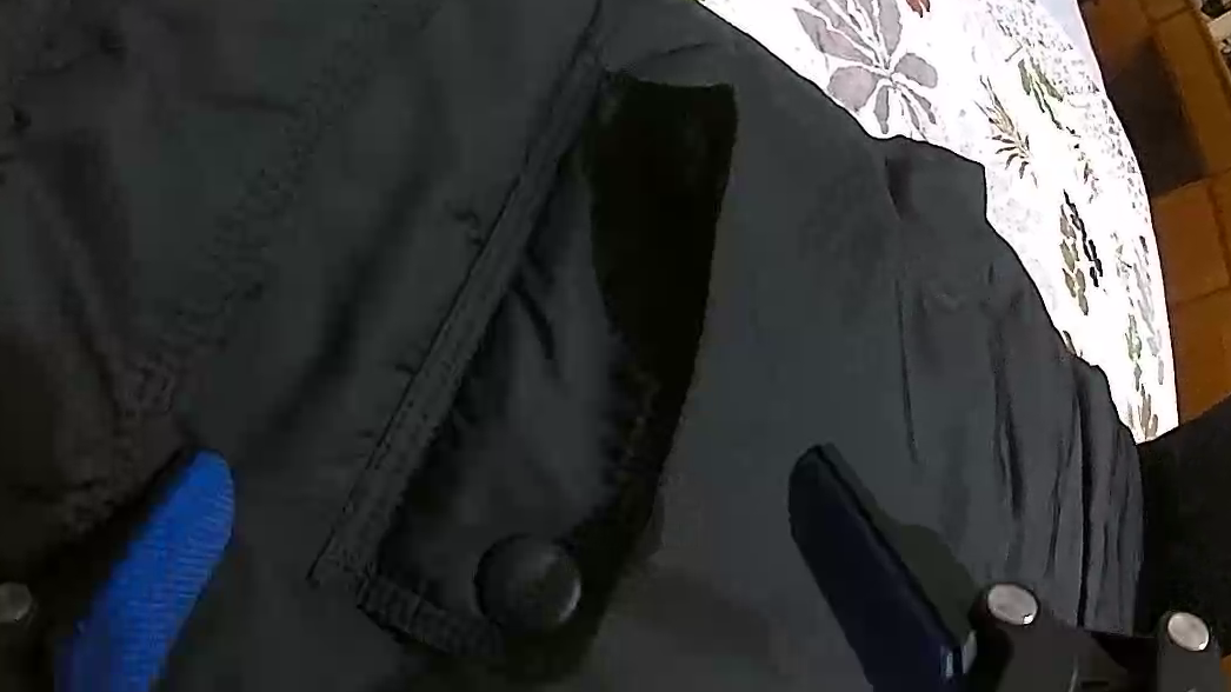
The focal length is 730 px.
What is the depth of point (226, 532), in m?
0.102
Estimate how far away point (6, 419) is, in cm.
8.2
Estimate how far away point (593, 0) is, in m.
0.161
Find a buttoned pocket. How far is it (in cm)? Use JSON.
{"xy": [531, 576], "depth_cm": 12.2}
